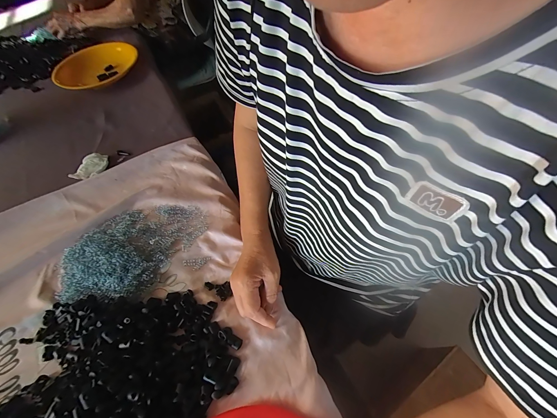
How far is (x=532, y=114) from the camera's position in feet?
0.364

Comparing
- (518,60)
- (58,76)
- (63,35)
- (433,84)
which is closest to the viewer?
(518,60)

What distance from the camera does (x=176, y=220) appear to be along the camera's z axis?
19.13 inches

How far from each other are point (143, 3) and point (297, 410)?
3.525 ft

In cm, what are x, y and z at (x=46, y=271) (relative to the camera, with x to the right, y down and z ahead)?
(-40.9, 11.1, 44.4)

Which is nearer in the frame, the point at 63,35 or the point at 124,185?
the point at 124,185

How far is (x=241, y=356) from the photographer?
1.174ft

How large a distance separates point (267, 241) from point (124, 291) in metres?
0.245

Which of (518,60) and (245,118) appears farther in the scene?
(245,118)

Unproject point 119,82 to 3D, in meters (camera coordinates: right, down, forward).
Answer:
(-0.444, -0.353, 0.701)

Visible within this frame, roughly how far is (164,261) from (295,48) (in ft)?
1.269

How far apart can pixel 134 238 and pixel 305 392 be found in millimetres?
379

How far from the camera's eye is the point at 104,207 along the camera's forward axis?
0.507 m

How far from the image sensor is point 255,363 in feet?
1.152

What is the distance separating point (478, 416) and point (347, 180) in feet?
0.776

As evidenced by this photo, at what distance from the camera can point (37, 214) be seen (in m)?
0.495

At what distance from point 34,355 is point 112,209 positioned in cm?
25.1

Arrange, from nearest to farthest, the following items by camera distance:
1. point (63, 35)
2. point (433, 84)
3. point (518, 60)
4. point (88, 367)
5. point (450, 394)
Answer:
point (518, 60) < point (433, 84) < point (88, 367) < point (450, 394) < point (63, 35)

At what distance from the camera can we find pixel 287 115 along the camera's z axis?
0.238 metres

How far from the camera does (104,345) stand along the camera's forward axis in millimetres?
353

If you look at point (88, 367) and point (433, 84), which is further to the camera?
point (88, 367)

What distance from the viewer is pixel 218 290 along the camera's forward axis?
408 millimetres

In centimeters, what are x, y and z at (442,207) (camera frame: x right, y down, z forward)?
(11.0, -0.1, 16.3)
